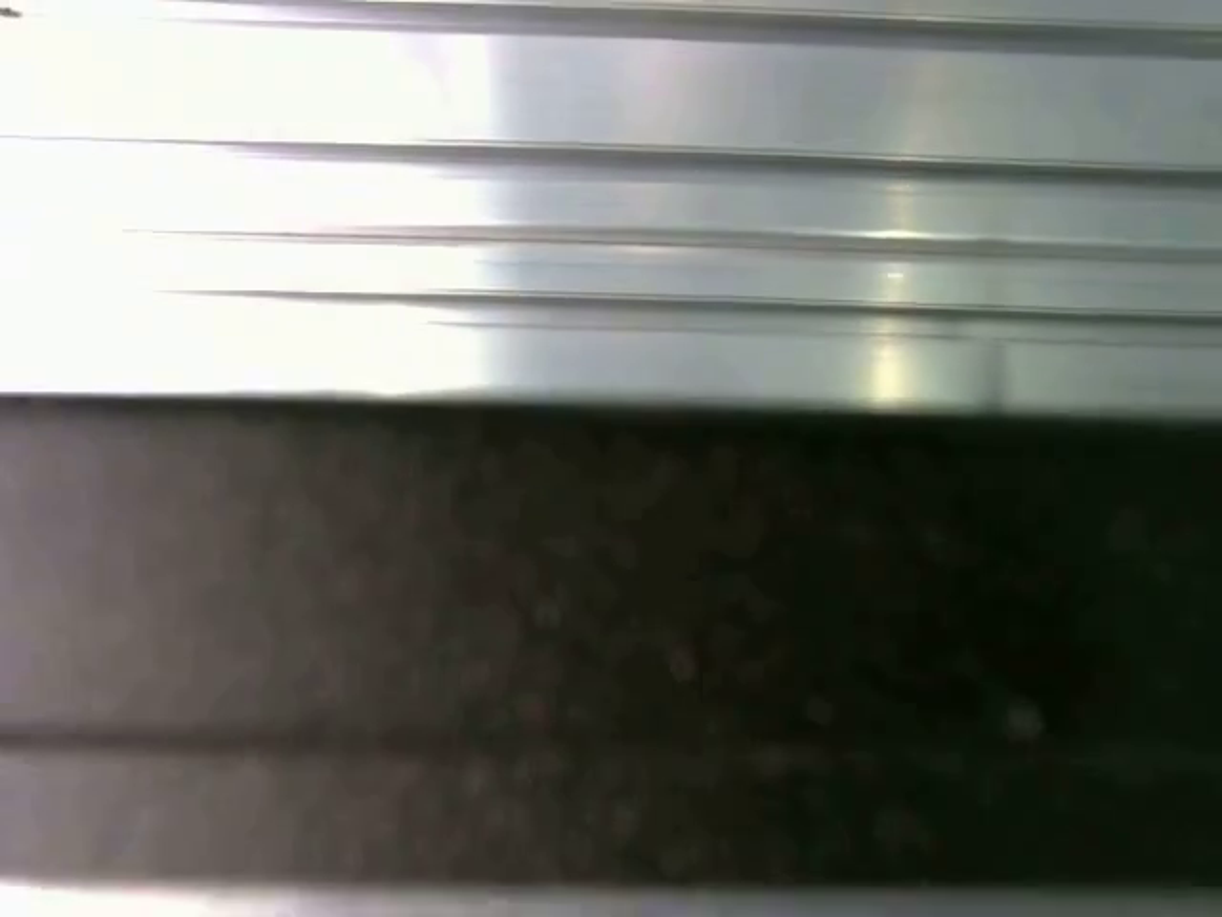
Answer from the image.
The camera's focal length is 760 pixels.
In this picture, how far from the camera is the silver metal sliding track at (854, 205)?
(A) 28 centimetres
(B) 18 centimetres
B
